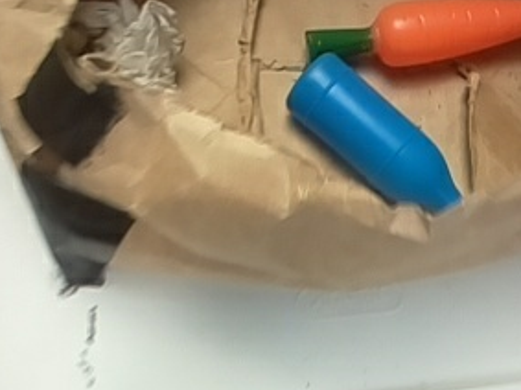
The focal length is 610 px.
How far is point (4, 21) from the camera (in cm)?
17.9
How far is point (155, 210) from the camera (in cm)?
18.2
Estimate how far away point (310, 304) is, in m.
0.280
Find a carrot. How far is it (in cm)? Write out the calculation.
Location: (470, 26)
Opposite edges: (437, 1), (442, 59)
Size in pixels = √((442 - 437)² + (59 - 1)²) = 58 px
Actual size ≈ 2.6 cm
Depth = focal length · actual size / size in pixels = 610 · 2.6 / 58 = 27.3 cm
